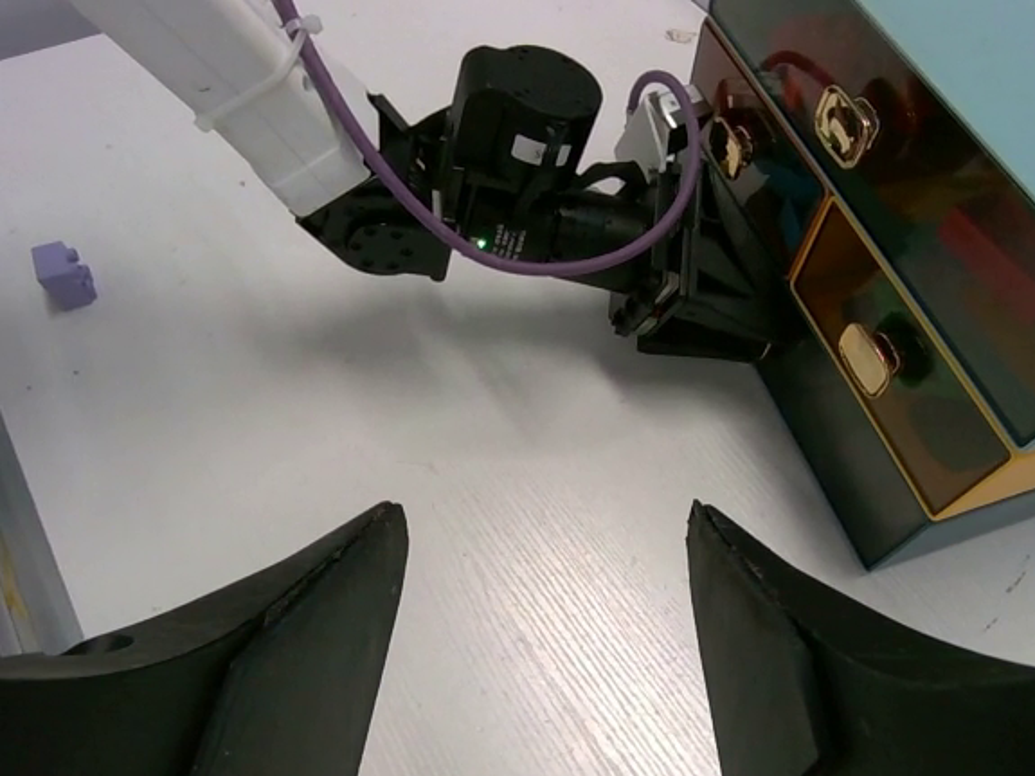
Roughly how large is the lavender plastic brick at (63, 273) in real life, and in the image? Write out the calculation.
True size ≈ 4.5 cm
Edges: (54, 241), (73, 308)
Size in the image = √((73 - 54)² + (308 - 241)²) = 70 px
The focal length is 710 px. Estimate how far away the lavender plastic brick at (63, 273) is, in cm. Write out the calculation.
Distance = focal length × true size / size in the image = 710 × 4.5 / 70 = 45.6 cm
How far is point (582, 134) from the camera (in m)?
0.359
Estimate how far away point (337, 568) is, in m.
0.107
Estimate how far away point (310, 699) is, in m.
0.097
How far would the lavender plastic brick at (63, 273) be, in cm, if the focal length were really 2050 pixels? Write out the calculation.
Distance = focal length × true size / size in the image = 2050 × 4.5 / 70 = 131.8 cm
